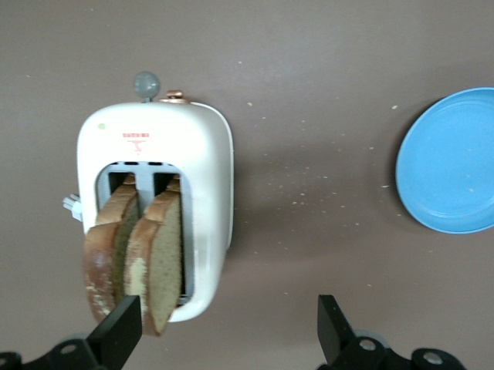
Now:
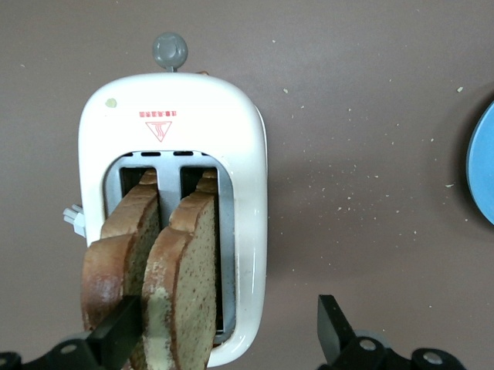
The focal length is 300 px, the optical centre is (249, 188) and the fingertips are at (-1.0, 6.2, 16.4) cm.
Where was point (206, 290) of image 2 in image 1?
[170, 263]
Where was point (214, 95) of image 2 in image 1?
[177, 121]
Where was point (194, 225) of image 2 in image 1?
[162, 216]
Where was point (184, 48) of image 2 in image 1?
[157, 82]
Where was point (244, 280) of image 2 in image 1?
[200, 257]
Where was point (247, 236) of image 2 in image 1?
[203, 225]
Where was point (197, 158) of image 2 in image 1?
[165, 167]
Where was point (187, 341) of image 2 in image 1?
[156, 296]
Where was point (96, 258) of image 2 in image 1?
[92, 238]
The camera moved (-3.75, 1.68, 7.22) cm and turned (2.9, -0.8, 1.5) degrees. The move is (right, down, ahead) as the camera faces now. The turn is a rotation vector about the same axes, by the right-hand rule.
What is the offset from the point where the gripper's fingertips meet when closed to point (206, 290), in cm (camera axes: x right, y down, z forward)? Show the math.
Match in image 1: (170, 263)
Lens distortion: small
Without the rotation = (170, 263) rotated by (-2.9, 0.8, -1.5) degrees = (176, 281)
Disparity in x = 176 - 206 = -30 px
Pixels from centre = 176 - 249 = -73 px
Depth = (focal length × move right - pixels from centre × move ahead) / disparity = (300 × (-3.75) - (-73) × 7.22) / (-30) = (-1125 - (-527.06)) / (-30) = -597.94 / (-30) = 19.9 cm
Right of the camera = (x - centre x) × depth / focal length = (206 - 249) × 19.9 / 300 = -2.9 cm
Down from the camera = (y - centre y) × depth / focal length = (290 - 188) × 19.9 / 300 = 6.8 cm
From the fingertips = (right, down, depth) - fingertips = (-2.9, 6.8, 19.9) - (-1.0, 6.2, 16.4) = (-1.9, 0.6, 3.5) cm
Would closing now pinch that exact spot? no
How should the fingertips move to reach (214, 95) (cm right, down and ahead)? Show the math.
Match in image 1: (177, 121)
Lens distortion: small
Without the rotation = (177, 121) rotated by (-2.9, 0.8, -1.5) degrees = (181, 139)
Disparity in y = 139 - 95 = 44 px
Pixels from centre = 139 - 188 = -49 px
Depth = (focal length × move down - pixels from centre × move ahead) / disparity = (300 × 1.68 - (-49) × 7.22) / 44 = (504 - (-353.78)) / 44 = 857.78 / 44 = 19.5 cm
Right of the camera = (x - centre x) × depth / focal length = (214 - 249) × 19.5 / 300 = -2.3 cm
Down from the camera = (y - centre y) × depth / focal length = (95 - 188) × 19.5 / 300 = -6.0 cm
From the fingertips = (right, down, depth) - fingertips = (-2.3, -6.0, 19.5) - (-1.0, 6.2, 16.4) = (-1.3, -12.2, 3.1) cm
Would closing now pinch that exact spot? no
